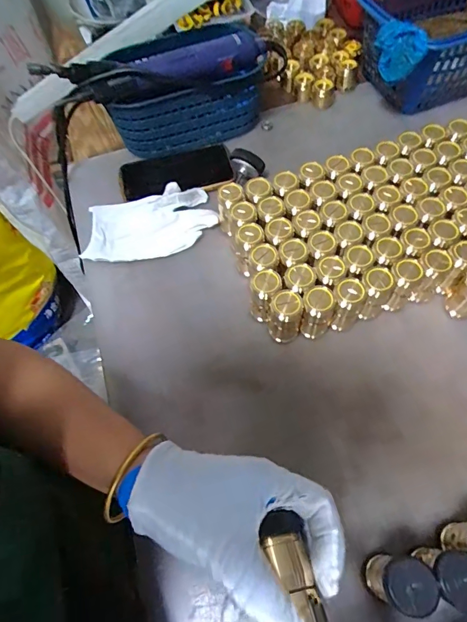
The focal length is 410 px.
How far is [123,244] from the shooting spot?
0.510 metres

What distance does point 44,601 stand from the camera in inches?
9.75

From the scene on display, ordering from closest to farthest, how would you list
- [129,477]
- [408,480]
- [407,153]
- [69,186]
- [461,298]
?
1. [129,477]
2. [408,480]
3. [461,298]
4. [407,153]
5. [69,186]

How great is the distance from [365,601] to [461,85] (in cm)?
63.4

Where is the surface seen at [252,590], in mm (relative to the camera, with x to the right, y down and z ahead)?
(9, 136, 199)

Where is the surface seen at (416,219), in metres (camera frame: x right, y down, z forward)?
(0.196, -0.098, 0.438)

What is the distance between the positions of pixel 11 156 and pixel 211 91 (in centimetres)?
38.8

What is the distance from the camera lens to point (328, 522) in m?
0.226

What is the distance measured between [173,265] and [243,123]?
24.2 cm

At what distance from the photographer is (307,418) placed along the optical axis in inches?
16.17

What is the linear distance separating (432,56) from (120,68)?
38.3 centimetres

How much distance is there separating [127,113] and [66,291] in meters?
0.631

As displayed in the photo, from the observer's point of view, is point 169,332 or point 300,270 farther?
point 169,332

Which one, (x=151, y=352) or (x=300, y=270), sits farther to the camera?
(x=151, y=352)

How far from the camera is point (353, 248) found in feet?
1.381

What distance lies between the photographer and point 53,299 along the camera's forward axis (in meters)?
1.026

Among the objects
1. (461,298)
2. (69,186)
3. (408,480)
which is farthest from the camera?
(69,186)

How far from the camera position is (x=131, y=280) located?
490 millimetres

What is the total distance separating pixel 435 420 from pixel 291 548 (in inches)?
9.72

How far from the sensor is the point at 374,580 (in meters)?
0.326

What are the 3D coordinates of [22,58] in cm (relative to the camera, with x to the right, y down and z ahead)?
(-36.6, -43.8, 70.9)

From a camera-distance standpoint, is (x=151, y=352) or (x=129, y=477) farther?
(x=151, y=352)

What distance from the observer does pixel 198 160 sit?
1.896 ft
